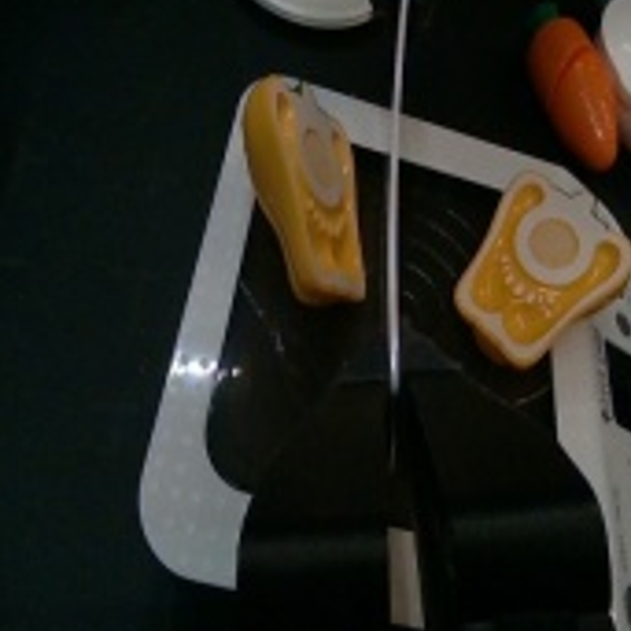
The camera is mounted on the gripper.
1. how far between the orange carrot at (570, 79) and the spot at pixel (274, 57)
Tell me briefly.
Roughly 6.5 inches in a straight line.
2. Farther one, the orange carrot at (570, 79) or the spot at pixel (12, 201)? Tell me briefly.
The orange carrot at (570, 79) is more distant.
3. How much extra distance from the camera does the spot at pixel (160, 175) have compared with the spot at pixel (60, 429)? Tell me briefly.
Something like 1.9 inches.
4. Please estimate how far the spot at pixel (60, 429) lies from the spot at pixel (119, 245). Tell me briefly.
It comes to 2.4 inches.
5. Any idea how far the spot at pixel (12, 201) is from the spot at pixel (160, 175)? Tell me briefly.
Somewhere around 2.3 inches.
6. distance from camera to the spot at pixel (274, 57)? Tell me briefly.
12.2 inches, roughly.
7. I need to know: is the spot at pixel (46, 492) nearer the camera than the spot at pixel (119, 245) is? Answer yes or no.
Yes
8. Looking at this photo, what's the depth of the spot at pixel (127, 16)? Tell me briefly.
Approximately 12.0 inches.
